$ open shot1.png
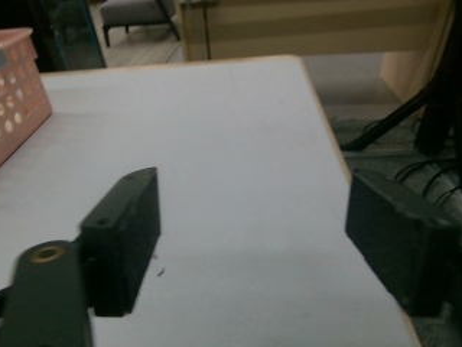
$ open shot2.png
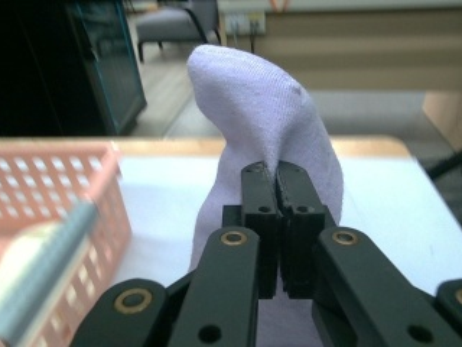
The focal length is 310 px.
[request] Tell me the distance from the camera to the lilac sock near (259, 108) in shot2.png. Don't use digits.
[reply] eleven centimetres
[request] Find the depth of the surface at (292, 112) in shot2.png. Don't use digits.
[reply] eleven centimetres
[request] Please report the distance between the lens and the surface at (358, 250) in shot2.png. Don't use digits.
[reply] six centimetres
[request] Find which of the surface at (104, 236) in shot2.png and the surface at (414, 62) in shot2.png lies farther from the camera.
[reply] the surface at (414, 62) in shot2.png
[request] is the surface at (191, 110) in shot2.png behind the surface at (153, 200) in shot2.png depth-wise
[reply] yep
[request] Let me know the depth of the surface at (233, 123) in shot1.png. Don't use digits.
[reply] twenty-eight centimetres
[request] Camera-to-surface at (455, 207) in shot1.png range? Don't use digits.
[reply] one hundred six centimetres
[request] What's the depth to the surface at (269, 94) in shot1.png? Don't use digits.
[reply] thirty-three centimetres
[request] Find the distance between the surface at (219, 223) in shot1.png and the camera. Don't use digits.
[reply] nineteen centimetres
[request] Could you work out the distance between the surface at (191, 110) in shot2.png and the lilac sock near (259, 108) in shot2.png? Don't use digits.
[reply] two hundred three centimetres
